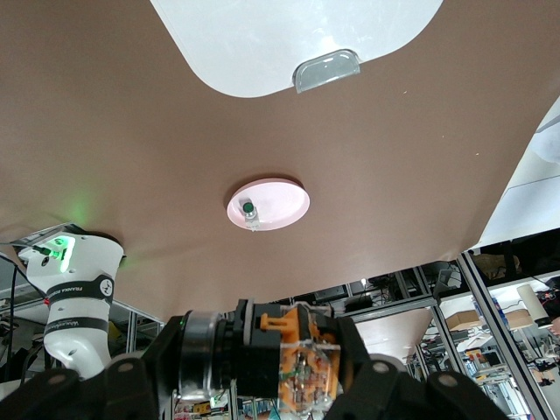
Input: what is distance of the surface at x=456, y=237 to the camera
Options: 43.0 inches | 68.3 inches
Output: 43.0 inches
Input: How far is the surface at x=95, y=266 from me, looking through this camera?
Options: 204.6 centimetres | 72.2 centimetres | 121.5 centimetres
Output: 72.2 centimetres
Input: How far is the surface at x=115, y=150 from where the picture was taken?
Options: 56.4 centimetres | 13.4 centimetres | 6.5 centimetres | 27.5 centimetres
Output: 56.4 centimetres
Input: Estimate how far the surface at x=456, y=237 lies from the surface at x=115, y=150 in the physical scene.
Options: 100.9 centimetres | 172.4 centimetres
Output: 100.9 centimetres
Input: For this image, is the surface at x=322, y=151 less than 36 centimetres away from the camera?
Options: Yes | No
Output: No
